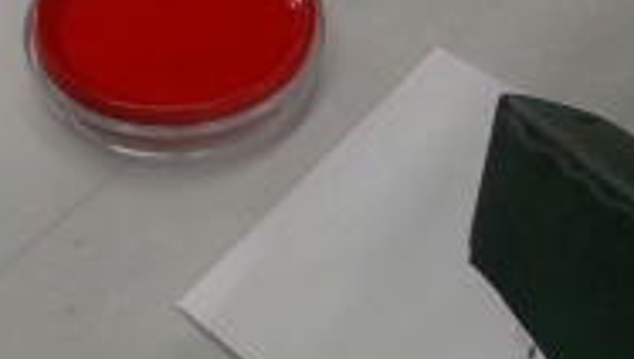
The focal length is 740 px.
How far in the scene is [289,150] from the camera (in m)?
0.190

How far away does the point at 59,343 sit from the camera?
0.152 m

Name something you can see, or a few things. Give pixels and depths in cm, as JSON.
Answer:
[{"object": "round red dish", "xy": [177, 32], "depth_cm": 19.3}]

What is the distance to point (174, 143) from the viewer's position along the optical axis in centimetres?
18.5

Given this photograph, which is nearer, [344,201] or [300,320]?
[300,320]

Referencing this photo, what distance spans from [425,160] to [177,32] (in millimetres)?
72

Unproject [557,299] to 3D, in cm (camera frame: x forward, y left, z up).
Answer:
(7.7, -2.3, -1.2)

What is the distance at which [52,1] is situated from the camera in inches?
7.53

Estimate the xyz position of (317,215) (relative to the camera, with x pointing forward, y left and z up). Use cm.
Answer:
(18.0, 0.1, -0.9)

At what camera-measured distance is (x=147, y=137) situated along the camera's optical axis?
176mm

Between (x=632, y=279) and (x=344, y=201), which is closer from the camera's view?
(x=632, y=279)

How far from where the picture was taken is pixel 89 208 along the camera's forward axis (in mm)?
173

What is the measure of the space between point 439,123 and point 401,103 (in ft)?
0.036

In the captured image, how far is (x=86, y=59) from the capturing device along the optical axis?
18.4cm

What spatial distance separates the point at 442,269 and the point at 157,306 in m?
0.065

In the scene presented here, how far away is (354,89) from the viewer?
0.673ft

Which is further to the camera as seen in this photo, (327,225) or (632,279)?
(327,225)

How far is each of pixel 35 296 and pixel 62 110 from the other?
5.0 centimetres
